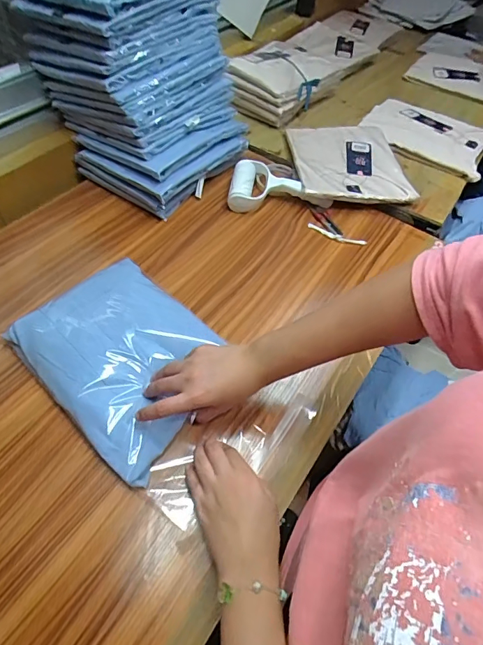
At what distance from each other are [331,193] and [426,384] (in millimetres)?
646

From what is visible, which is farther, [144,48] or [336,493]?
[144,48]

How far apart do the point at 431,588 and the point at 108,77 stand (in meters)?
0.673

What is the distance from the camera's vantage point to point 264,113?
88.3 cm

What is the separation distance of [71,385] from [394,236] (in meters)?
0.590

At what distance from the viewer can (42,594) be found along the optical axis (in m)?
0.395

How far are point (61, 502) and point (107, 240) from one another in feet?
1.323

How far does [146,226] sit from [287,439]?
0.429 meters

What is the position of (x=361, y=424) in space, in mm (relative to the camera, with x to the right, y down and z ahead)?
(303, 254, 1056)

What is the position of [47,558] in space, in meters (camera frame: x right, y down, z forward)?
(-0.192, 0.232, 0.413)

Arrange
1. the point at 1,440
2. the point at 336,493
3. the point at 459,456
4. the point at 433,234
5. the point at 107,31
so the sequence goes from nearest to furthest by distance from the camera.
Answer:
the point at 459,456, the point at 336,493, the point at 1,440, the point at 107,31, the point at 433,234

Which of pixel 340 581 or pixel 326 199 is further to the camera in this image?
pixel 326 199

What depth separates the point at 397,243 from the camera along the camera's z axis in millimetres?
725

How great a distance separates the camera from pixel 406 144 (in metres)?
0.871

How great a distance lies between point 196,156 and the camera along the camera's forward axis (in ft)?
2.342

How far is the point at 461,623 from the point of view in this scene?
0.176 meters

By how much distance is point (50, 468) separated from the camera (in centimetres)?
46.5

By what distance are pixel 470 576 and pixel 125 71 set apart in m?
0.685

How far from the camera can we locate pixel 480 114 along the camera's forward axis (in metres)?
1.080

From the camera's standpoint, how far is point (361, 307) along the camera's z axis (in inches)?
15.62

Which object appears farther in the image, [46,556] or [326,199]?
[326,199]

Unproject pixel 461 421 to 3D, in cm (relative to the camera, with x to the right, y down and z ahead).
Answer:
(11.9, 5.3, 22.6)

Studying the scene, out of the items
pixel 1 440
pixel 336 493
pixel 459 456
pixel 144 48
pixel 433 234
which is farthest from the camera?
pixel 433 234
